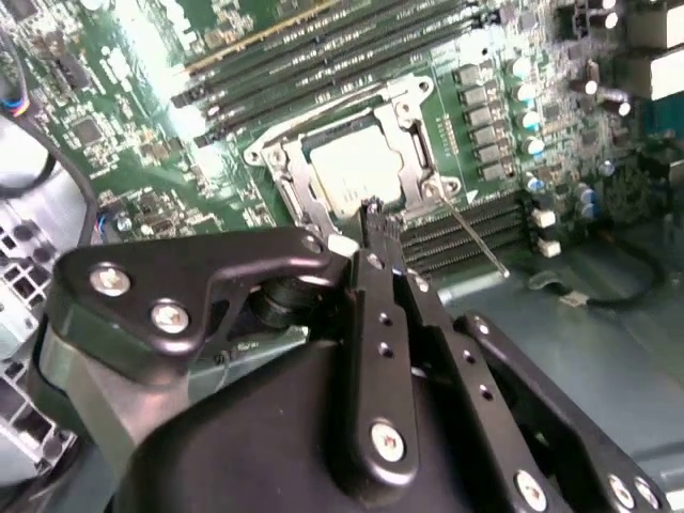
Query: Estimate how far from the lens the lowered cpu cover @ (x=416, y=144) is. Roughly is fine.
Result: 22 cm
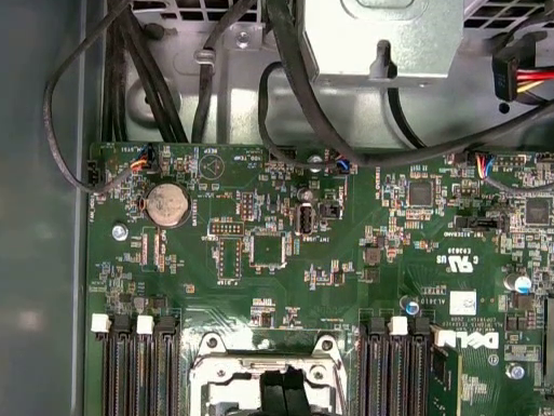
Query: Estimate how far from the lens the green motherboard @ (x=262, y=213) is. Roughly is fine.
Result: 21 cm
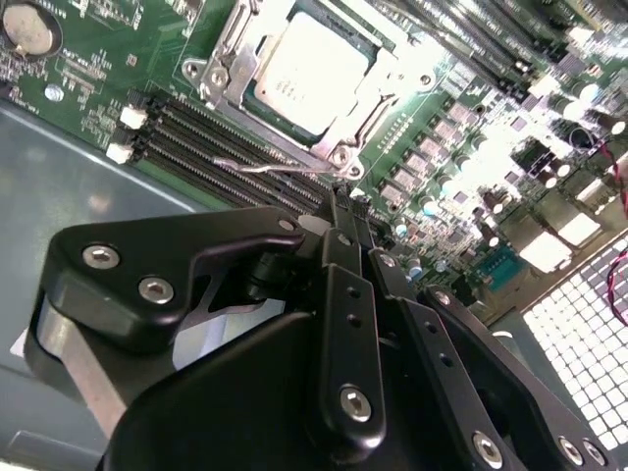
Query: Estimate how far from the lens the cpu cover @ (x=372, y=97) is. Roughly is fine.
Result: 18 cm
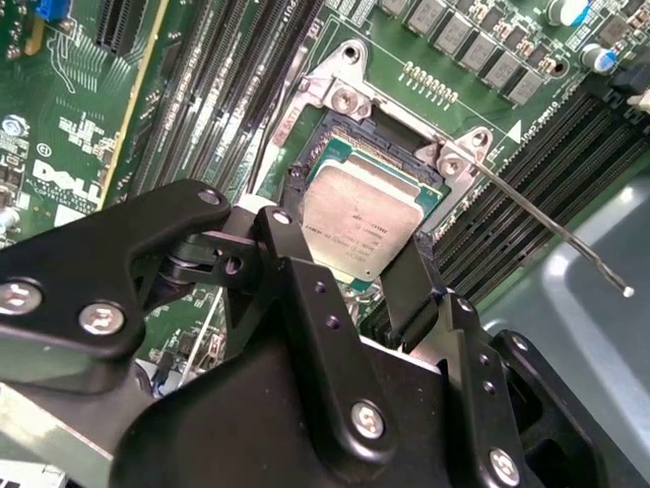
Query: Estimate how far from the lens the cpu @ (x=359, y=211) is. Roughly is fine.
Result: 14 cm
